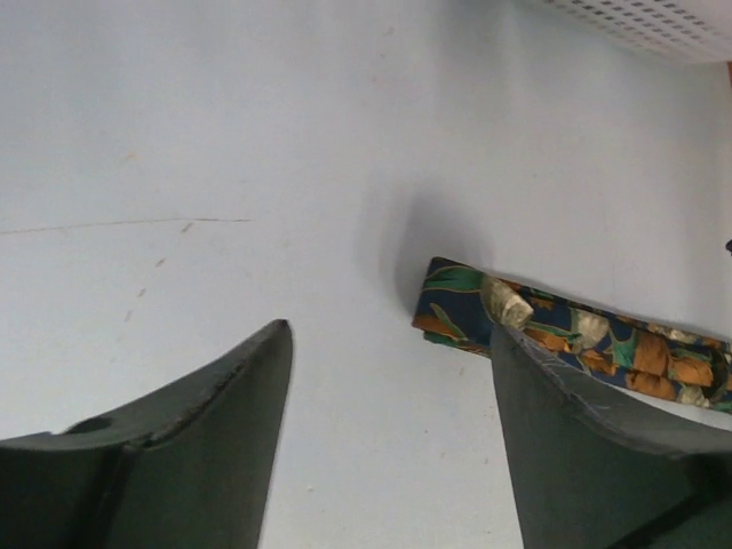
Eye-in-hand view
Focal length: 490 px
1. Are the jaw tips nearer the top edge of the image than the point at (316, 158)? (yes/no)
no
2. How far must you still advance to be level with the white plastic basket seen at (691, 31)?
about 9.3in
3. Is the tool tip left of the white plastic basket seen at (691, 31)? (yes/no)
yes
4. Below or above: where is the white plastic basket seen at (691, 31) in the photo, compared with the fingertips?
above
